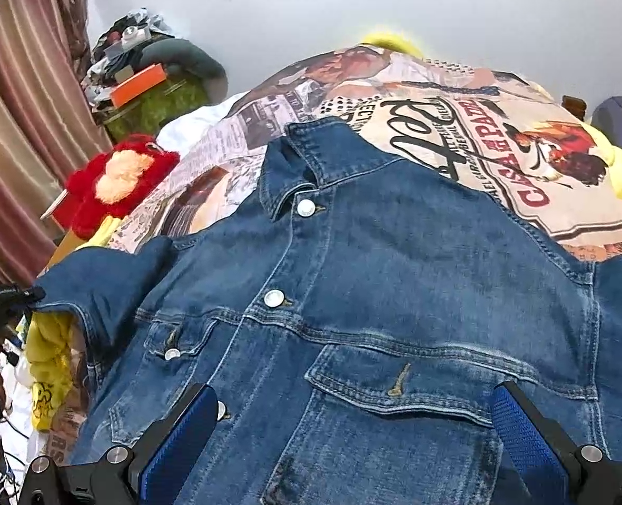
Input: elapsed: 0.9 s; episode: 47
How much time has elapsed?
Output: 0.9 s
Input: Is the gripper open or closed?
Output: Wide open
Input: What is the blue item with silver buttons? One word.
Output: Jacket
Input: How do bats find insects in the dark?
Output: Many bats use echolocation, making calls and listening for the echoes.
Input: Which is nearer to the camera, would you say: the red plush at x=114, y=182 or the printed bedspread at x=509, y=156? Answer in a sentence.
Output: The printed bedspread is closer to the camera.
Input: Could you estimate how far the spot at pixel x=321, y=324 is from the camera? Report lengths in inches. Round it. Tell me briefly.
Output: Somewhere near 9 inches.
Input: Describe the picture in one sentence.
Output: A blue denim jacket lies on a bed with a printed cover, in front of a gripper with two blue-padded fingers, with a red plush and a pile of things behind.
